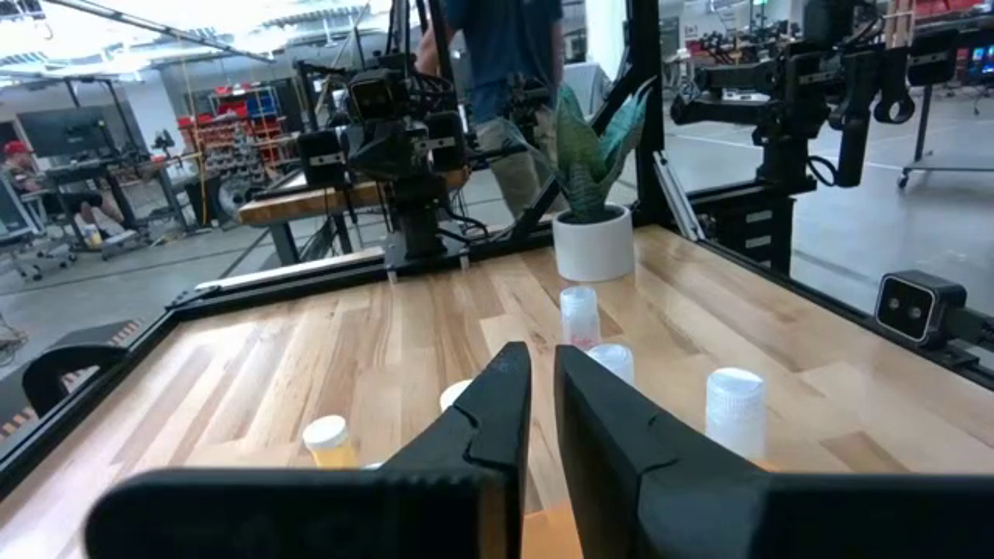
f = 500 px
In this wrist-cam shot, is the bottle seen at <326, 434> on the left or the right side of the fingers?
left
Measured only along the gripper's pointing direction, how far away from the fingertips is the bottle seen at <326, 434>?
6.5 in
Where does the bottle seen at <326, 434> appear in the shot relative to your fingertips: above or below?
below
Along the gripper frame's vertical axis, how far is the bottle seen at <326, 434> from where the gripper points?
down: 5.5 in
